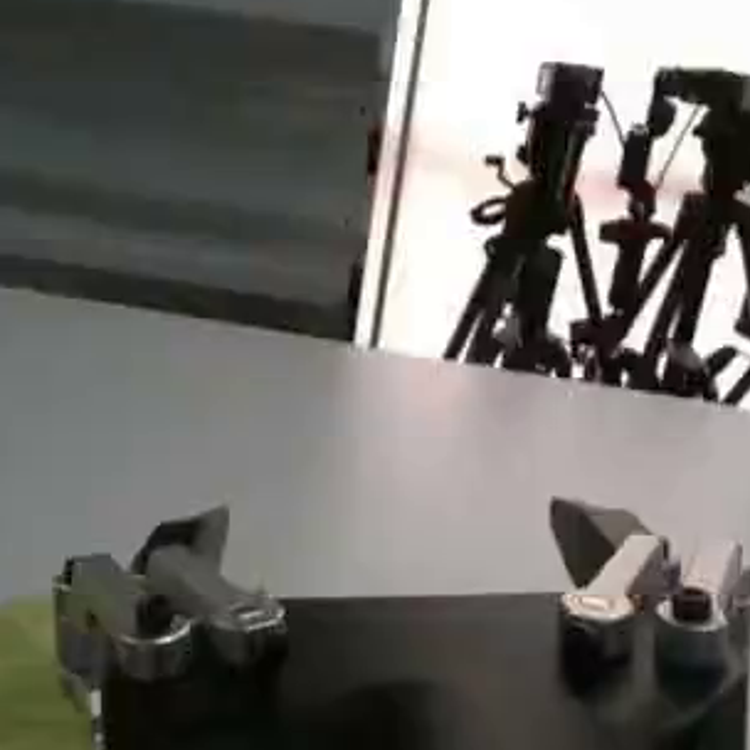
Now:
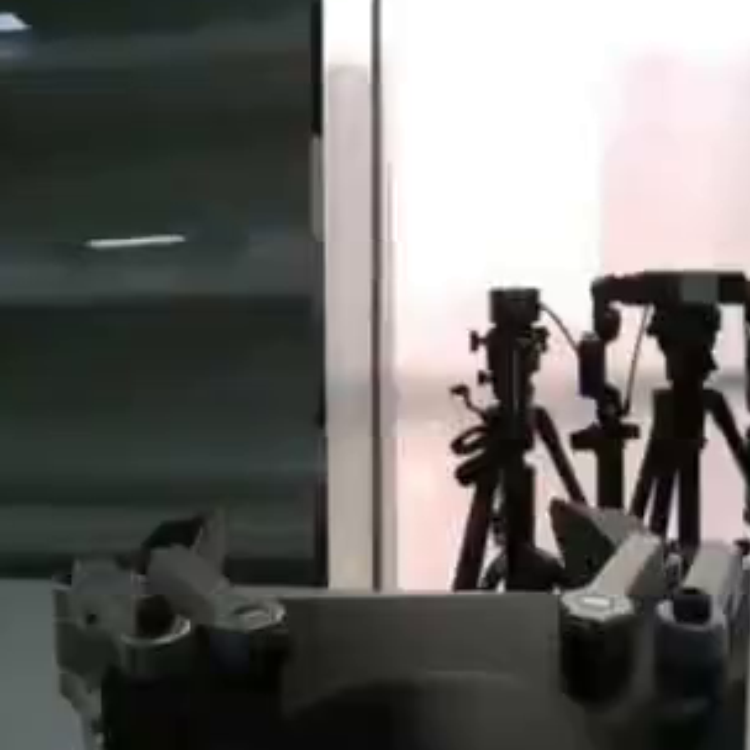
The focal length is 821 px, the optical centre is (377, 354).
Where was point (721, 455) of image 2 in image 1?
[734, 266]
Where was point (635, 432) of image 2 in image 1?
[661, 232]
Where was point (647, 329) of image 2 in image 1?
[694, 129]
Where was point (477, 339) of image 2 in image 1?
[524, 111]
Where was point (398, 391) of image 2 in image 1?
[418, 141]
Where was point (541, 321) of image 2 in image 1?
[595, 105]
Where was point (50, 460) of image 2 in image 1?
[53, 163]
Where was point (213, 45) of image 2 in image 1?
out of view
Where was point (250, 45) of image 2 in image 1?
out of view
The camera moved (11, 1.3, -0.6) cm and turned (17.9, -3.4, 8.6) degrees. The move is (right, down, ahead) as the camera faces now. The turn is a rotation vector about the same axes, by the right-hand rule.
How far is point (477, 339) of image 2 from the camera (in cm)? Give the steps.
Match in image 1: (524, 111)
Lens distortion: small
With the camera's turn undone = (524, 111) rotated by (-17.9, 3.4, -8.6) degrees = (549, 350)
Disparity in x = 549 - 477 = 72 px
Pixels from centre = 549 - 377 = 172 px
Depth = (focal length · move right - pixels from centre · move ahead) / disparity = (821 · 11 - 172 · (-0.6)) / 72 = (9031 - (-103.2)) / 72 = 9134.2 / 72 = 126.9 cm
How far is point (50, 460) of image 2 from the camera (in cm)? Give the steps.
Match in image 1: (53, 163)
Lens distortion: small
With the camera's turn undone = (53, 163) rotated by (-17.9, 3.4, -8.6) degrees = (107, 468)
Disparity in x = 107 - 50 = 57 px
Pixels from centre = 107 - 377 = -270 px
Depth = (focal length · move right - pixels from centre · move ahead) / disparity = (821 · 11 - (-270) · (-0.6)) / 57 = (9031 - 162) / 57 = 8869 / 57 = 155.6 cm
